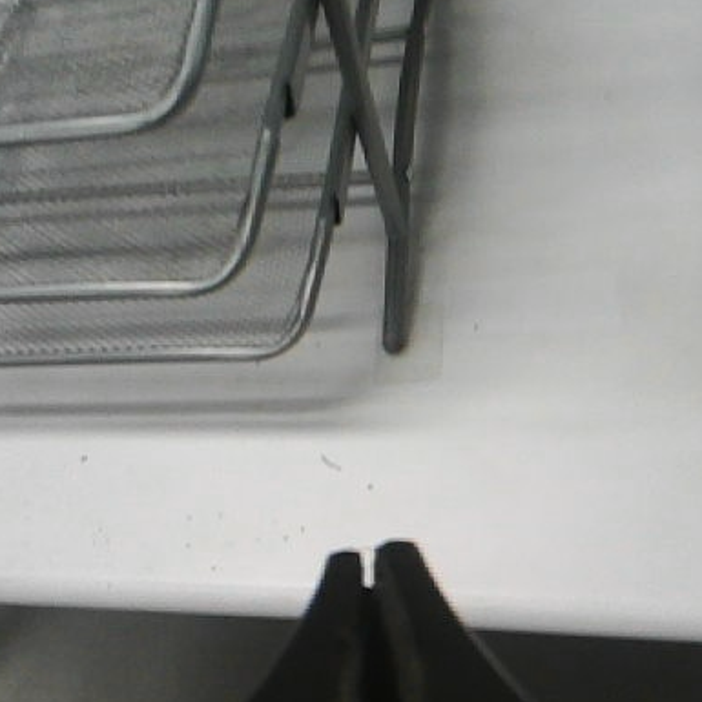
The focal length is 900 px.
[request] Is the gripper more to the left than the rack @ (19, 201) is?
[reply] no
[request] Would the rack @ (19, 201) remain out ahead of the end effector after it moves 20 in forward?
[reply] no
